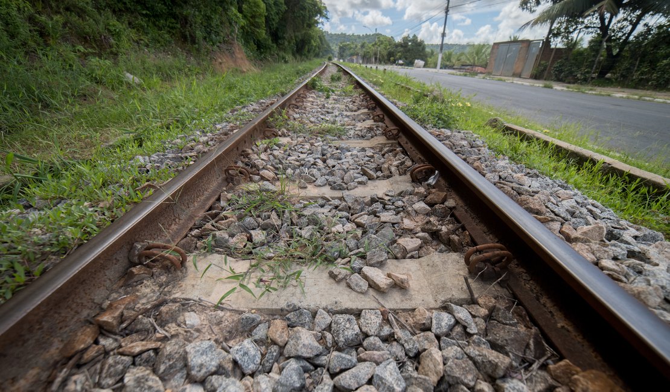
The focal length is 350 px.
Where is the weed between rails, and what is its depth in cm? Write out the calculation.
Location: (275, 240)
Edges: (208, 250), (343, 234)
Size in pixels = sqrt((343 - 208)**2 + (250 - 234)**2) = 136 px
Physical size ~ 39.0 cm
Depth = focal length * physical size / size in pixels = 350 * 39.0 / 136 = 100.4 cm
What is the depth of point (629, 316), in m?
0.917
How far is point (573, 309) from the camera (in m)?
0.935
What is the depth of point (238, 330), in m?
0.946
